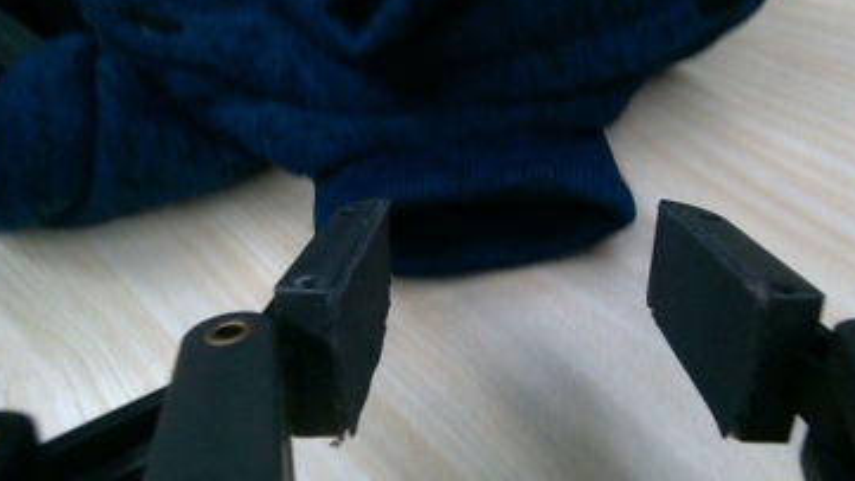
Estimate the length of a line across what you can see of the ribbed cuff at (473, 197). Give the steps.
Real size ≈ 4.0 cm
Edge pixels: (466, 140), (482, 269)
Size in pixels = √((482 - 466)² + (269 - 140)²) = 130 px
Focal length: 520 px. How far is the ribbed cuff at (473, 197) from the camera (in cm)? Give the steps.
Distance from the camera = focal length · real size / size in pixels = 520 · 4.0 / 130 = 16.0 cm
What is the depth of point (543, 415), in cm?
13.5
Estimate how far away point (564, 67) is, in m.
0.157
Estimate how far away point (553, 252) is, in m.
0.158
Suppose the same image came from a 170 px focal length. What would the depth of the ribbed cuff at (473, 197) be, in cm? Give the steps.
Distance from the camera = focal length · real size / size in pixels = 170 · 4.0 / 130 = 5.2 cm
